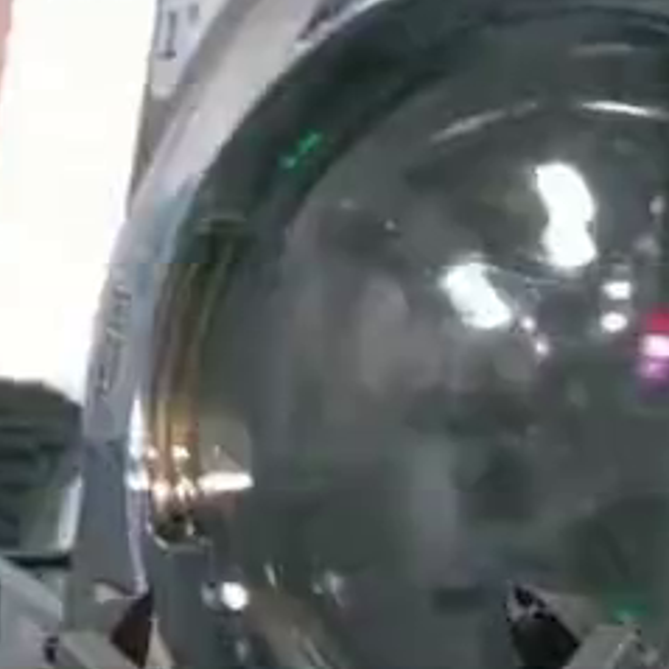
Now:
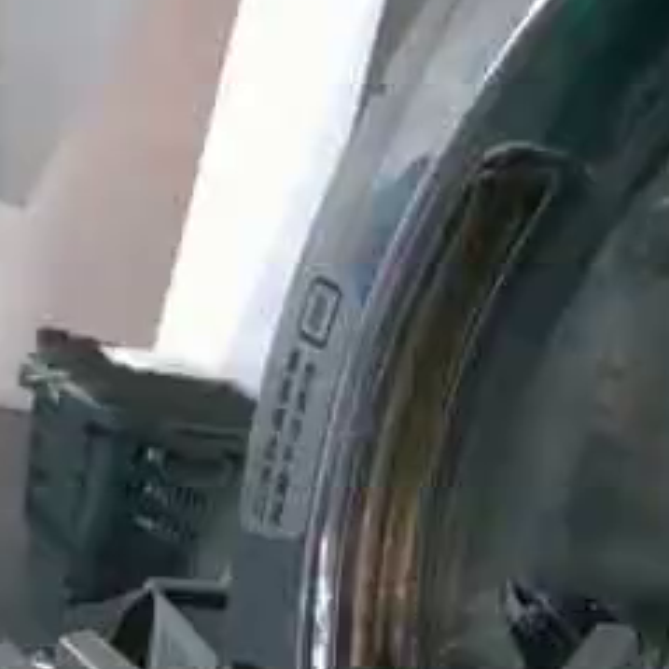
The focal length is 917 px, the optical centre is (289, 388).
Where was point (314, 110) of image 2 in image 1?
[92, 131]
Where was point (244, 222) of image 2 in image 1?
[37, 235]
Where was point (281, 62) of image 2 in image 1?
[57, 88]
